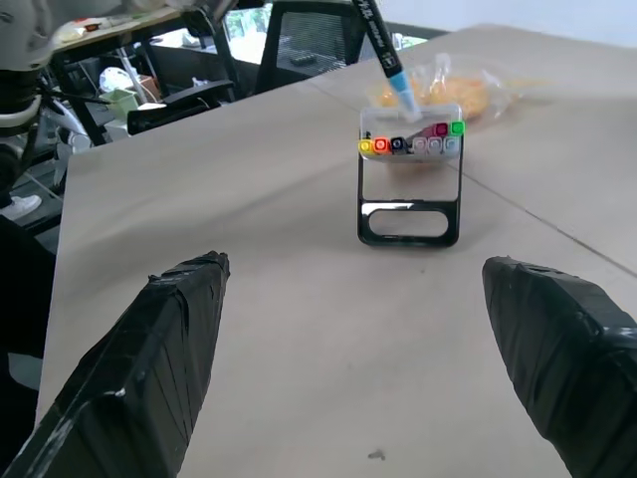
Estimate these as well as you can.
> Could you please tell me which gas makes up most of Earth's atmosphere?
Nitrogen
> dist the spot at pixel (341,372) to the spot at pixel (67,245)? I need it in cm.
32.2
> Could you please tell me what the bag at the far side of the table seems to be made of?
It seems to be made of clear, thin plastic.
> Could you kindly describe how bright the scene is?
The scene is brightly lit, with the tabletop looking pale and evenly illuminated.
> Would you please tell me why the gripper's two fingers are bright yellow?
The gripper's fingers are actually black rather than yellow.
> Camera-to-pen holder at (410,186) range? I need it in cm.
35.8
